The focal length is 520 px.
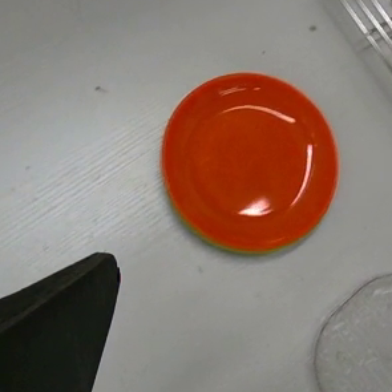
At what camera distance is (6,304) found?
109 mm

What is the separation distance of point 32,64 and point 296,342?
326mm

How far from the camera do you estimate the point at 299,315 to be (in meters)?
0.445

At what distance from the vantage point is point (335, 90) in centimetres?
48.3

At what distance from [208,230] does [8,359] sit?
332mm

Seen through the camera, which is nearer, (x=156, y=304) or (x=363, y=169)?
(x=156, y=304)

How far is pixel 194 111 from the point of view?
44.3 centimetres

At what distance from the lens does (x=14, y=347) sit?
0.100 meters

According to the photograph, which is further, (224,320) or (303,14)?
(303,14)

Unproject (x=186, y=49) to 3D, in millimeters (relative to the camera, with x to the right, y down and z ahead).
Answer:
(-7, -131, 478)

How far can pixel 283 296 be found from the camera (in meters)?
0.447

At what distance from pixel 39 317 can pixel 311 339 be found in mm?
373

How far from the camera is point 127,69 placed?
47.1 centimetres

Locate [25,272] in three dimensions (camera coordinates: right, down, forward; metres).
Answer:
(-0.132, 0.062, 0.436)

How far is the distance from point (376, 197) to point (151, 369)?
0.822 feet

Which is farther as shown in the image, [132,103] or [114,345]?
[132,103]

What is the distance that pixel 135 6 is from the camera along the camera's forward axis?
1.580 ft
